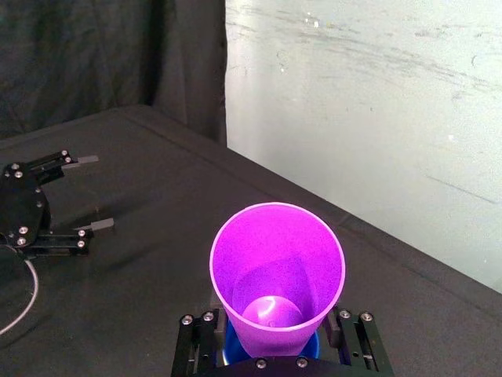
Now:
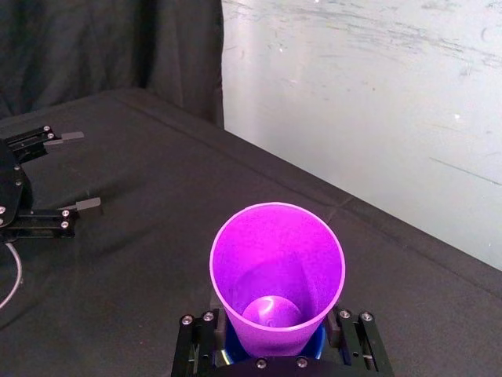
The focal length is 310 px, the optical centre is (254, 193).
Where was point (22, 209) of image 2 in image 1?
[42, 229]
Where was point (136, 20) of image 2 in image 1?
[145, 42]
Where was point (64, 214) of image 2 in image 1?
[80, 233]
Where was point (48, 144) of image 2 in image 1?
[65, 168]
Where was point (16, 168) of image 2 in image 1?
[37, 191]
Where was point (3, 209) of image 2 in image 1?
[26, 229]
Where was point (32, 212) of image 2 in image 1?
[51, 232]
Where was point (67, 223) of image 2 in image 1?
[83, 242]
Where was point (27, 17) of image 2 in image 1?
[43, 42]
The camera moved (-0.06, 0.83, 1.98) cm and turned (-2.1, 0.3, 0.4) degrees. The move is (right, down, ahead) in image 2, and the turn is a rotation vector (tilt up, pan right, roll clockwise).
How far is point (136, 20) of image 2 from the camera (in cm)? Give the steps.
In image 1: (145, 42)
Lens distortion: small
Corrected for the turn = (145, 42) rotated by (2.1, -0.3, -0.4) degrees = (140, 28)
Parallax in y = 28 - 20 = 8 px, too small to triangulate
Depth by eye ≈ 64.9 cm
